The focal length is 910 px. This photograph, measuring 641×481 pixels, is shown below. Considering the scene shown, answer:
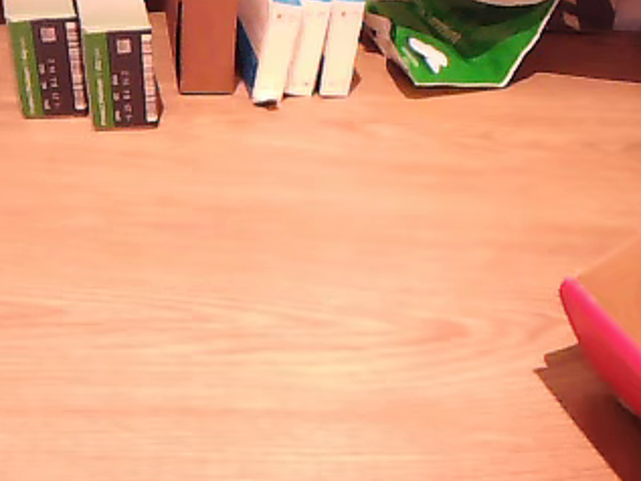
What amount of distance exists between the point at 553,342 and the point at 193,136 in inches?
8.42

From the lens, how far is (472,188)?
43.7 cm

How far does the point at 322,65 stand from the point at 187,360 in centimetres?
23.3

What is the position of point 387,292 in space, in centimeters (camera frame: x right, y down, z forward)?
(2.7, 2.1, 36.4)

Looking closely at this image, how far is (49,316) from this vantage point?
340 millimetres

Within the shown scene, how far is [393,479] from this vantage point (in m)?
0.28

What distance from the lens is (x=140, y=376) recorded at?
31.5 centimetres

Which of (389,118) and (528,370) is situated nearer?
(528,370)

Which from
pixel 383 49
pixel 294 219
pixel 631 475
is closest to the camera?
pixel 631 475

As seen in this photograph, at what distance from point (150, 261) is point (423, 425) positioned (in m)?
0.14

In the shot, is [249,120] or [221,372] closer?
[221,372]

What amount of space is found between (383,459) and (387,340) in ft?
0.20

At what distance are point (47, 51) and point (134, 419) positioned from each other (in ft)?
0.74

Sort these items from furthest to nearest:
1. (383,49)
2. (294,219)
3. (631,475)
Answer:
(383,49)
(294,219)
(631,475)

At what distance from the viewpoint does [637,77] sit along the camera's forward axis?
556 millimetres

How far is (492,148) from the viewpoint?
0.47 m

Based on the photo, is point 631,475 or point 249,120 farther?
point 249,120

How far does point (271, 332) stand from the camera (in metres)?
0.34

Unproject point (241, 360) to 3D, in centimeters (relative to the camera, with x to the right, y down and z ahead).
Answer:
(-2.8, 4.3, 32.5)

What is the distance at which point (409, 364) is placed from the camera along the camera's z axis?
32.8 cm

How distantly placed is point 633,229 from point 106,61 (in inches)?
10.13

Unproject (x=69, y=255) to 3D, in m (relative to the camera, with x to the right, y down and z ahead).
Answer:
(-0.101, 0.006, 0.372)

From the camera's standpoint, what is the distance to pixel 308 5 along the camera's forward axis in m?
0.48
